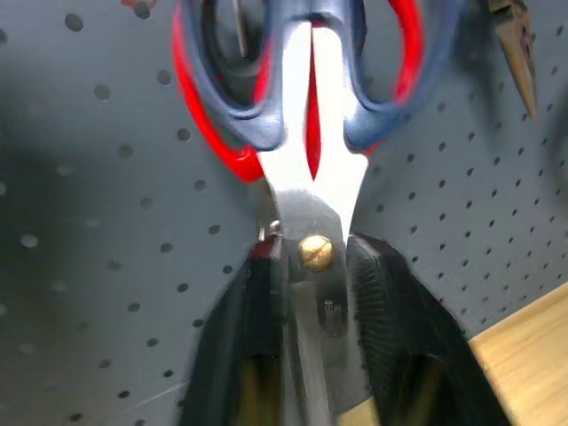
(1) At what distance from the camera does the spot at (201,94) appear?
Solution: 92 mm
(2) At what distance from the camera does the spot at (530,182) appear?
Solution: 250 mm
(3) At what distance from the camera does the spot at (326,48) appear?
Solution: 83 mm
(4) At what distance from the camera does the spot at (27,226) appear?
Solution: 137 mm
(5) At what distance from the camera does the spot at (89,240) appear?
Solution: 149 mm
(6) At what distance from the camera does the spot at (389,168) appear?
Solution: 194 mm
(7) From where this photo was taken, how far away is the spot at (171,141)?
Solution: 147 mm
